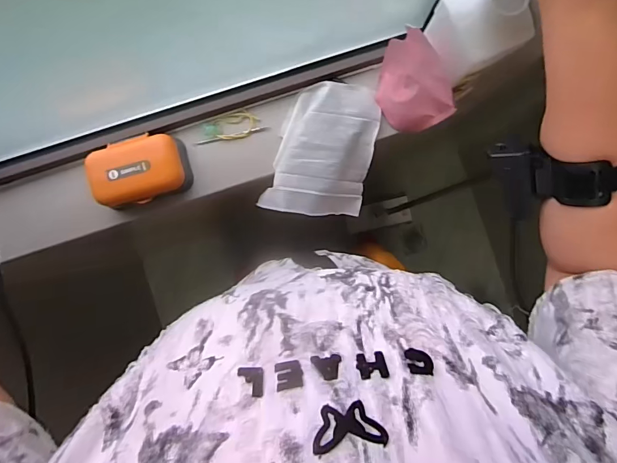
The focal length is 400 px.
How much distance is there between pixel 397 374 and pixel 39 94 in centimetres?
60.9

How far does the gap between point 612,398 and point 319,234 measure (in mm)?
1283

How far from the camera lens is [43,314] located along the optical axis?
1.223 meters

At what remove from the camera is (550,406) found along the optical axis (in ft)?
0.780

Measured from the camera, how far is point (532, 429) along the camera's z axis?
226 millimetres

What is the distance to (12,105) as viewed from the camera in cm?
57.3

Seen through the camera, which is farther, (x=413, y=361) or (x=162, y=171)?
(x=162, y=171)

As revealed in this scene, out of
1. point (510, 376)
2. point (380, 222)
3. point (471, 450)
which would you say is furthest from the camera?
point (380, 222)

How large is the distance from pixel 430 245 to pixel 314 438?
4.556 feet

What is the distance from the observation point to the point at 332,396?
238mm

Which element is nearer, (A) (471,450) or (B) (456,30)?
(A) (471,450)

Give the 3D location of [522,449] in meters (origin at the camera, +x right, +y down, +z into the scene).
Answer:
(0.114, 0.116, 0.219)

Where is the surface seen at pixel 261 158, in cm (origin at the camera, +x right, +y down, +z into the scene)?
(-6.8, -10.7, 58.9)

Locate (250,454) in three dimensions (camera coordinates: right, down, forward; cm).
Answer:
(-2.9, 11.3, 21.8)

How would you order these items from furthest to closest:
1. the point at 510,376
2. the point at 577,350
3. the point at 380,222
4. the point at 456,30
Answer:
the point at 380,222 → the point at 456,30 → the point at 577,350 → the point at 510,376

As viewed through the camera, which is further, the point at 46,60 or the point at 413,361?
the point at 46,60

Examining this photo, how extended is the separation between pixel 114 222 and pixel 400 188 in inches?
44.03

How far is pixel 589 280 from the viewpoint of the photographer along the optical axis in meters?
0.313

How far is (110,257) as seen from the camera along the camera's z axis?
54.07 inches

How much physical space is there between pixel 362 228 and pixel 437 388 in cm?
126.0

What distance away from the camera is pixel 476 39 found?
1.248 ft

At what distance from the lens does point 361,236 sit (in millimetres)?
1500

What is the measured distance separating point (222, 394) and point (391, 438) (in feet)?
0.330
